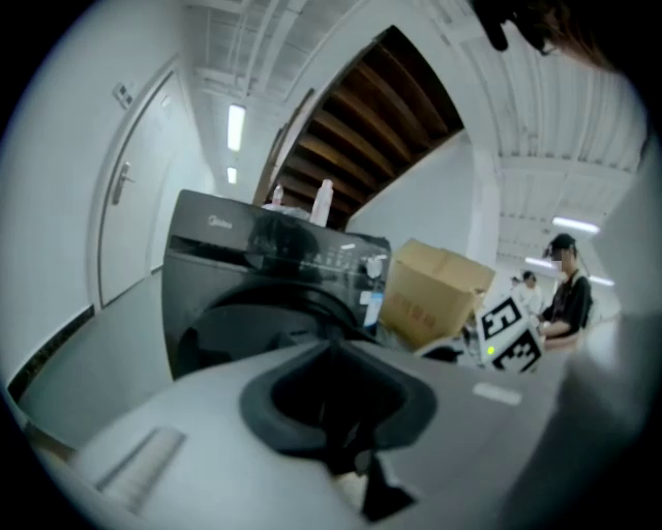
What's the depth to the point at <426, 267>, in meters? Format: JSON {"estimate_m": 0.816}
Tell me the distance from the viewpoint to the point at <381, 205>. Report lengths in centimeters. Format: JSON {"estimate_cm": 195.1}
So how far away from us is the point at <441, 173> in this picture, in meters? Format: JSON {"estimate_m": 1.286}
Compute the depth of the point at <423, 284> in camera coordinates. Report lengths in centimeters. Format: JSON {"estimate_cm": 79.3}
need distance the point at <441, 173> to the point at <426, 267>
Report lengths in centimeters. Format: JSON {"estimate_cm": 123.9}
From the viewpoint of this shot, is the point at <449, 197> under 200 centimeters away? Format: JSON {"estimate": true}
